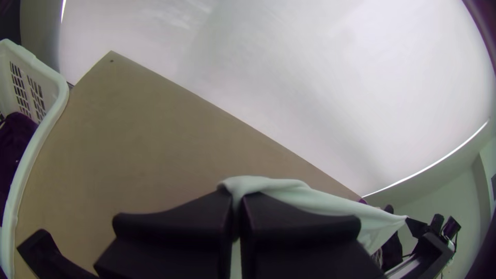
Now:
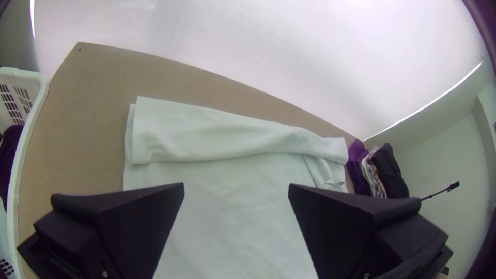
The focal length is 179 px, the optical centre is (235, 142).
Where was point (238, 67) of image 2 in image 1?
[269, 119]
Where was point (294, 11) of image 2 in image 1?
[338, 75]
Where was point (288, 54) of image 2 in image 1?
[319, 115]
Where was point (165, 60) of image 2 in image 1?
[206, 102]
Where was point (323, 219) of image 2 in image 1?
on the gripper
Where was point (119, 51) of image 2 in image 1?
[156, 78]
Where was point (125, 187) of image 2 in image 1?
hidden
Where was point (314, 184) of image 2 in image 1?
hidden
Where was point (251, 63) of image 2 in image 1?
[282, 118]
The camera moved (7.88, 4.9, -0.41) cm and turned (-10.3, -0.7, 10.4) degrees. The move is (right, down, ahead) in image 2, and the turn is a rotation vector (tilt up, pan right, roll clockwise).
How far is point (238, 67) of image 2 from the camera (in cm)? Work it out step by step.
Match in image 1: (269, 119)
Lens distortion: too large to triangulate
Estimated depth ~ 51.8 cm
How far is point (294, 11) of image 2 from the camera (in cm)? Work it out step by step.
Match in image 1: (338, 75)
Lens distortion: too large to triangulate
Estimated depth ~ 34.2 cm
